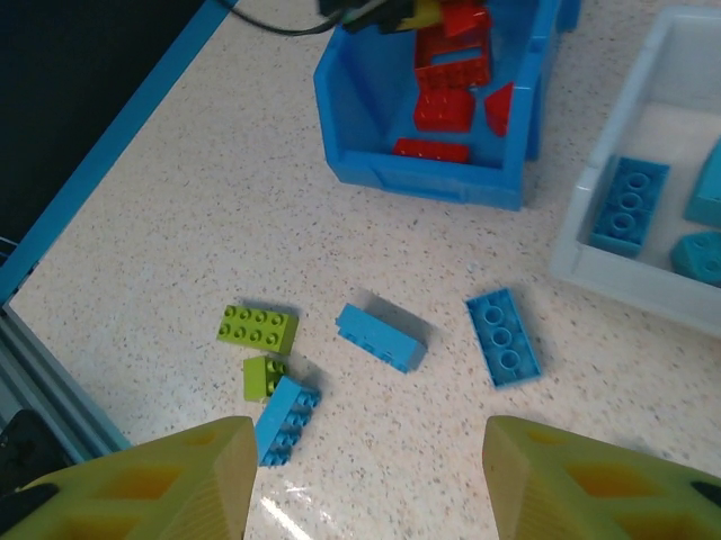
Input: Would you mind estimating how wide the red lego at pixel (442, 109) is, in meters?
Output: About 0.035 m across.
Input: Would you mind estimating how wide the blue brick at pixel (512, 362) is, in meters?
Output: About 0.031 m across.
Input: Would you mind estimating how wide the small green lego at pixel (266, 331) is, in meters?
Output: About 0.031 m across.
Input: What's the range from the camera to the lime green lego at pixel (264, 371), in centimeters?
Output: Roughly 33.5 cm.
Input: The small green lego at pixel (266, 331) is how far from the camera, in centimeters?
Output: It's 36.2 cm away.
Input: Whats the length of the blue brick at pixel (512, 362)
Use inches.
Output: I'd put the blue brick at pixel (512, 362) at 2.5 in.
